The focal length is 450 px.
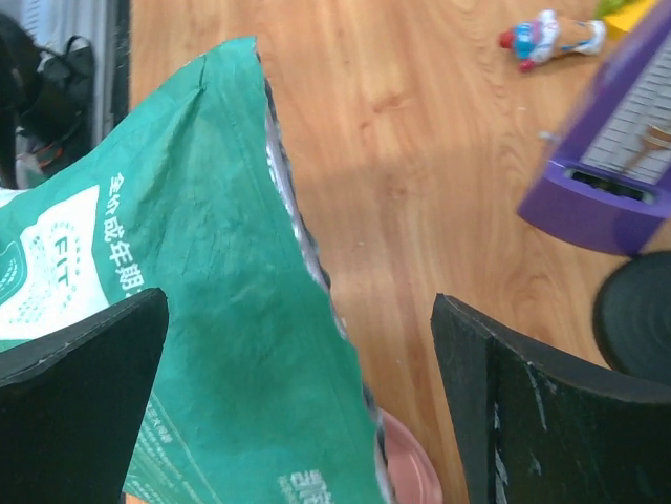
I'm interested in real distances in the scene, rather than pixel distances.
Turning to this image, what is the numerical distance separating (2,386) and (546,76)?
44.8 cm

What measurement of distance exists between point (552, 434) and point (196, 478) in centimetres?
15.4

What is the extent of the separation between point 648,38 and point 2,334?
32.0cm

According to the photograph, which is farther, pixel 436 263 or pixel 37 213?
pixel 436 263

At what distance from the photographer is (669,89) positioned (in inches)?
9.04

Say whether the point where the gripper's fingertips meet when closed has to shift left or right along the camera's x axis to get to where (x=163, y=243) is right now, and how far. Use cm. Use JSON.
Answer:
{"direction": "left", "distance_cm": 4.7}

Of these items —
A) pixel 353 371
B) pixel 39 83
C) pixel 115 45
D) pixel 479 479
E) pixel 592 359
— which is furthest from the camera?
pixel 115 45

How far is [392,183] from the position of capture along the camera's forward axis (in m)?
0.41

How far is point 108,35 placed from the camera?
0.55m

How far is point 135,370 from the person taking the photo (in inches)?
4.83

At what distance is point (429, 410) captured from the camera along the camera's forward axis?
1.152 ft

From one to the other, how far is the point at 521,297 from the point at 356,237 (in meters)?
0.14

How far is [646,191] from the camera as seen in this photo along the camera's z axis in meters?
0.30

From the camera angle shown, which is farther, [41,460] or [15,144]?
[15,144]

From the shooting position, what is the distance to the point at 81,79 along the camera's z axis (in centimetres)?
52.2

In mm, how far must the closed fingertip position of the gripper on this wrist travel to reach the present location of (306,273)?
15

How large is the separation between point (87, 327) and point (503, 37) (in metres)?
0.41

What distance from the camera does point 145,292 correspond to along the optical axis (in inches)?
5.56

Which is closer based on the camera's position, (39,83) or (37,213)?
(37,213)

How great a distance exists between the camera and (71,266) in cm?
16.6

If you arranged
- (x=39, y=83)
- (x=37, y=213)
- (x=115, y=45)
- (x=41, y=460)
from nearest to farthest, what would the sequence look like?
1. (x=41, y=460)
2. (x=37, y=213)
3. (x=39, y=83)
4. (x=115, y=45)

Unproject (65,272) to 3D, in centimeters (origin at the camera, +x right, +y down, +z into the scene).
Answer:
(-10.4, 0.8, 16.8)

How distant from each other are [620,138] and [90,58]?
1.831 ft

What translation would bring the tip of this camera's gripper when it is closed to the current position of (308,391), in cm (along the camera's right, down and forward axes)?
(0.4, 3.0, 0.4)

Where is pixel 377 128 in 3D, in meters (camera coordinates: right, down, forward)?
(0.040, -0.116, 0.426)

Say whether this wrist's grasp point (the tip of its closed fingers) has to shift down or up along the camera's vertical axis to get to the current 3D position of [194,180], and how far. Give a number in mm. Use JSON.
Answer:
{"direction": "up", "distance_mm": 41}

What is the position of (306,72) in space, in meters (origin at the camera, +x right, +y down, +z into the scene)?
(-0.030, -0.184, 0.461)
